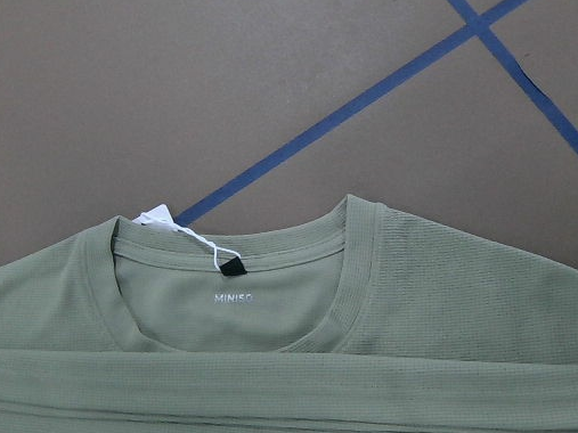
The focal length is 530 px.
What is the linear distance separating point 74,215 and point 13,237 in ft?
0.161

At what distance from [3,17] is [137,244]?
235mm

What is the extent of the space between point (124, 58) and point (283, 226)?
18.3 cm

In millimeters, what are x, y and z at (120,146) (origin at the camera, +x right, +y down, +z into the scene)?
(-122, -51, 389)

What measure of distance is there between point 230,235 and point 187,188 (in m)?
0.047

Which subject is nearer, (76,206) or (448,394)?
(448,394)

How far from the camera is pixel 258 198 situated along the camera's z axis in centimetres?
36.1

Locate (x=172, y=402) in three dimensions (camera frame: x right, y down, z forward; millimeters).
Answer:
(-74, 119, 340)

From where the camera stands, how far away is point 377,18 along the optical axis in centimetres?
37.7

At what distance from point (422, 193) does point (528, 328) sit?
0.105 meters

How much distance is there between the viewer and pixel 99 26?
1.378ft

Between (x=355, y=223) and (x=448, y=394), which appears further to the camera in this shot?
(x=355, y=223)

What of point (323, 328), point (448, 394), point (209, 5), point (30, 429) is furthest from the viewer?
point (209, 5)

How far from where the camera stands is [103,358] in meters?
0.356

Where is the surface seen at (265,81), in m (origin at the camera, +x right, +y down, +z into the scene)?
(-0.017, -0.097, 0.382)

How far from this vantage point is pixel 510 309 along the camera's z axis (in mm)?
314

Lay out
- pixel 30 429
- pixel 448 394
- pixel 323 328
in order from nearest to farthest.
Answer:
1. pixel 448 394
2. pixel 323 328
3. pixel 30 429

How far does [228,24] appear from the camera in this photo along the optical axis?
39.9cm

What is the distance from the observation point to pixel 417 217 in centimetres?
33.8

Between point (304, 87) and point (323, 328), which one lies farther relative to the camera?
point (304, 87)

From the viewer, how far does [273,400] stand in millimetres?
328

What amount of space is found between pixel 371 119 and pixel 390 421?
7.71 inches

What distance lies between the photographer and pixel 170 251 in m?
0.361
